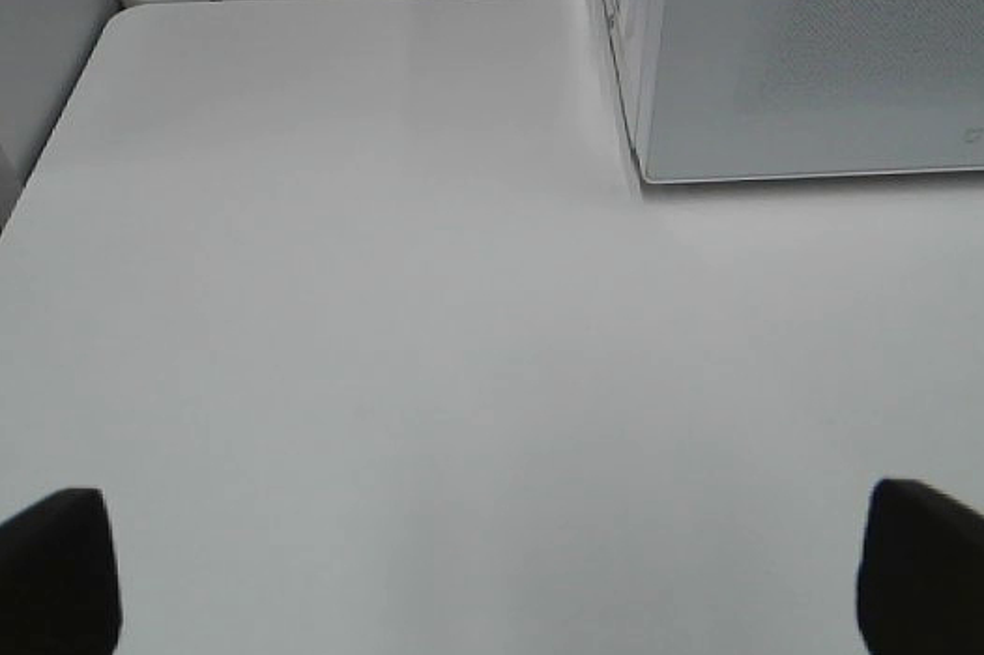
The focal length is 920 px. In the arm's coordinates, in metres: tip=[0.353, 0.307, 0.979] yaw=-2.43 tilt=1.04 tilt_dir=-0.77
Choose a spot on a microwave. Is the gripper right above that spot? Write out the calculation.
Microwave: at (848, 49)
Spot straight below the gripper: below the image
Offset right in the image ≈ 0.150 m
Offset up in the image ≈ 0.320 m
Image right, in the arm's axes = (cos(yaw), sin(yaw)) = (cos(-2.43), sin(-2.43)) = (-0.757, -0.653)
Image up, in the arm's axes = (-sin(yaw), cos(yaw)) = (0.653, -0.757)
Move = offset right × image right + offset up × image up = 0.150 × (-0.757, -0.653) + 0.320 × (0.653, -0.757) = (0.095, -0.340) m
New position = tip + move = (0.353, 0.307) + (0.095, -0.340) = (0.448, -0.033) m
Length of the move = √(0.095² + (-0.340)²) = 0.353 m
Lined up (within 0.02 m)? 0.353 ≥ 0.02, so no
